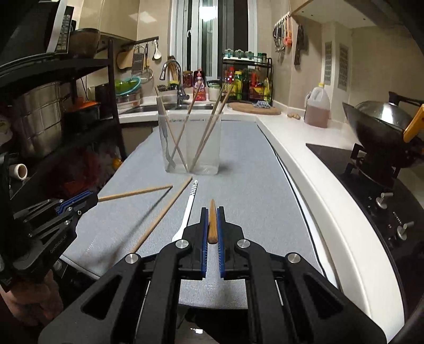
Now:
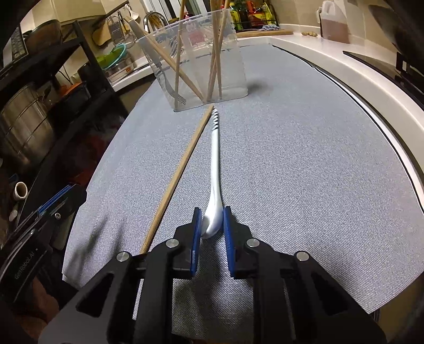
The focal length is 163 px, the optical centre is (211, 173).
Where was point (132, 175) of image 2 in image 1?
[131, 206]
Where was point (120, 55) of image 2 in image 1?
[133, 88]
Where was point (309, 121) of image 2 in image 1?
[248, 201]
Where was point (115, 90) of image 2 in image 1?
[120, 122]
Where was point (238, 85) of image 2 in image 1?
[214, 163]
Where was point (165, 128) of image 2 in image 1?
[157, 182]
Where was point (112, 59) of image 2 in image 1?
[126, 89]
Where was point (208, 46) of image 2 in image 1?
[200, 135]
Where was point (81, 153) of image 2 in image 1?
[76, 165]
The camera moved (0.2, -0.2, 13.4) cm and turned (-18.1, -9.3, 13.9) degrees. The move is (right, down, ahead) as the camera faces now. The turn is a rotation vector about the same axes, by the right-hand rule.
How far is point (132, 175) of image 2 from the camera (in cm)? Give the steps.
In image 1: (131, 206)
Lens distortion: too large to triangulate
Depth by eye ≈ 19.9 cm
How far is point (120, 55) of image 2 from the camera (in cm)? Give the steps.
In image 1: (133, 88)
Lens distortion: too large to triangulate
Depth by eye ≈ 79.0 cm
